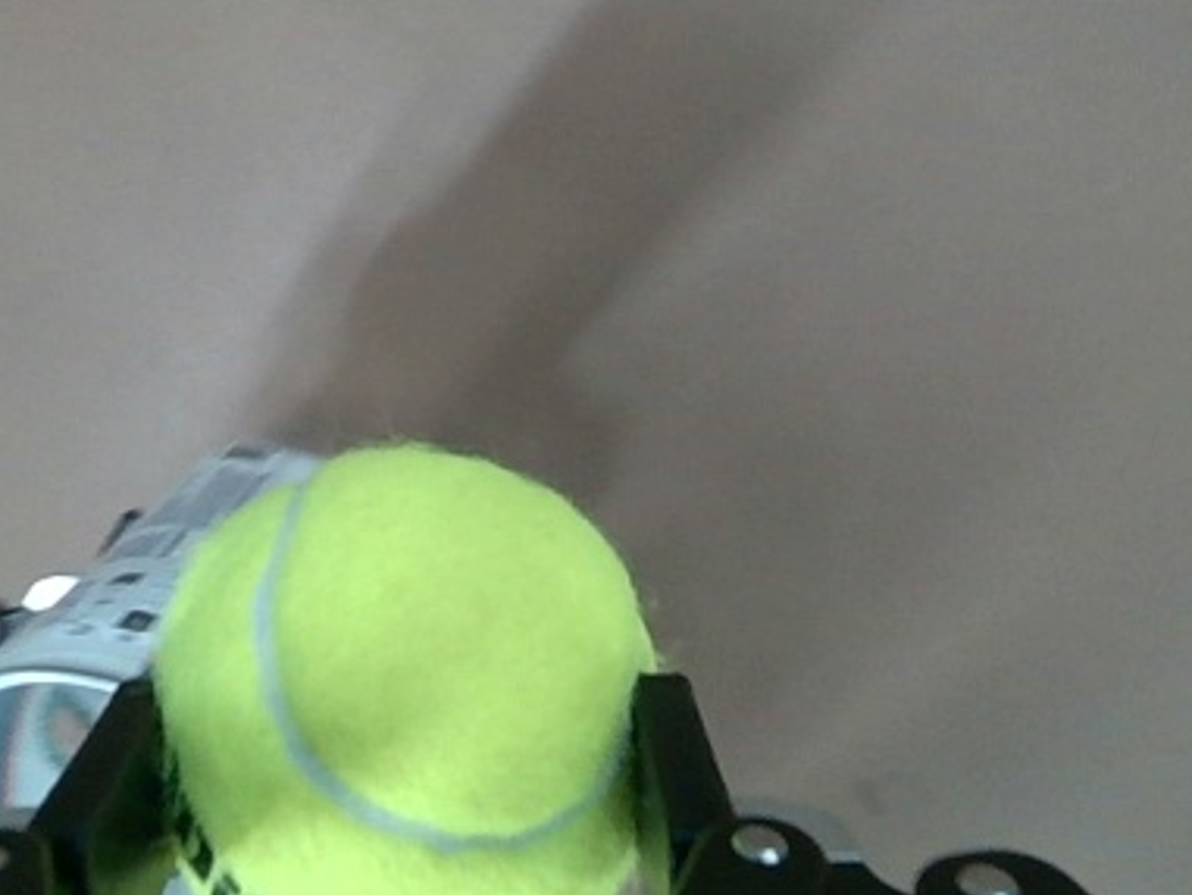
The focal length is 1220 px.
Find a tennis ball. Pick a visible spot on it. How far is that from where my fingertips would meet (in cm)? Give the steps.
Where the fingertips would meet: at (402, 727), depth ≈ 16.4 cm
Tennis ball: at (402, 655), depth ≈ 13.5 cm
Ahead = object depth - fingertip depth = 13.5 - 16.4 = -2.9 cm
Right of the fingertips ≈ 0.2 cm
Down from the fingertips ≈ -1.9 cm
Distance = sqrt(ahead^2 + right^2 + down^2) = sqrt((-2.9)^2 + 0.2^2 + (-1.9)^2) = 3.5 cm
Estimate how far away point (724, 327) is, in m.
0.45
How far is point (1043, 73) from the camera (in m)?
0.39
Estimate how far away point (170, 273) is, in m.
0.49
